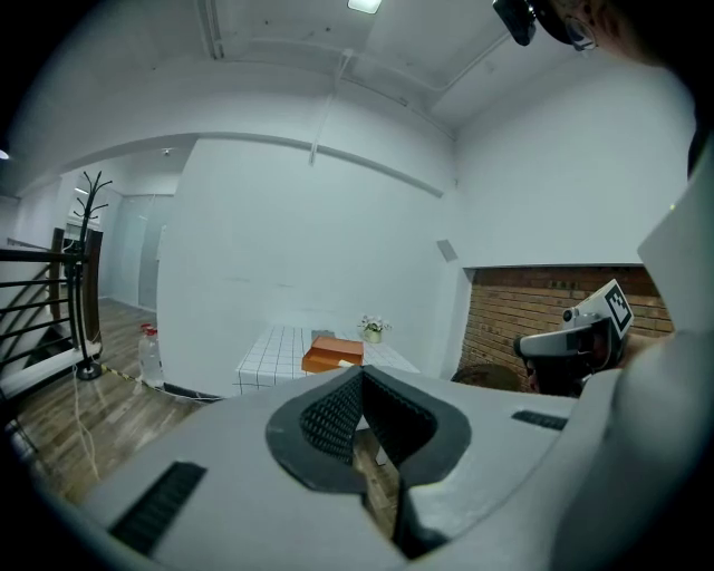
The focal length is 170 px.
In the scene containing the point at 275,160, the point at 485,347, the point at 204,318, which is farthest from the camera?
the point at 485,347

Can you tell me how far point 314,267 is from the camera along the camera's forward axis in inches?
45.93

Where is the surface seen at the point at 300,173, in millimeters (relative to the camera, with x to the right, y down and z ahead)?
(-427, -837, 1095)

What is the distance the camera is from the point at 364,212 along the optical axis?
49.60 inches

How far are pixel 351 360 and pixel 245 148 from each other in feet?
5.377

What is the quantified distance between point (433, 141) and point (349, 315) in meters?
1.969

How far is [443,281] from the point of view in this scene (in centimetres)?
152.4

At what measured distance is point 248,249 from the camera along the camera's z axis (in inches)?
40.34

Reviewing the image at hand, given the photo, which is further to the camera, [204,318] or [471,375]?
[471,375]

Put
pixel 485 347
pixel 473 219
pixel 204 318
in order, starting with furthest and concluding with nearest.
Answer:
pixel 473 219, pixel 485 347, pixel 204 318

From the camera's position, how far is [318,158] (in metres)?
1.124

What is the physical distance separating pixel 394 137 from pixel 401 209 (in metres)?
0.714

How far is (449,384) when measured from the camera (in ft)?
0.237

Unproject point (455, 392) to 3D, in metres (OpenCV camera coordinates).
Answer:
(0.045, 0.049, 0.063)

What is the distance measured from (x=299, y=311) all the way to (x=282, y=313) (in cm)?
11.9

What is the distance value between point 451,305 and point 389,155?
1.439 m

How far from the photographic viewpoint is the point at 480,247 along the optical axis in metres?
1.244

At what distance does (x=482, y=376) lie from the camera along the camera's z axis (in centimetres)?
109.1

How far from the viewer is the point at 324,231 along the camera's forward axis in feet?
3.858

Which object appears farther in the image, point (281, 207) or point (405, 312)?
point (405, 312)

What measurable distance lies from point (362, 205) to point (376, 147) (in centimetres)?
56.4

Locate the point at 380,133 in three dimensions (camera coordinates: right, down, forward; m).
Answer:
(0.209, -1.361, 1.203)
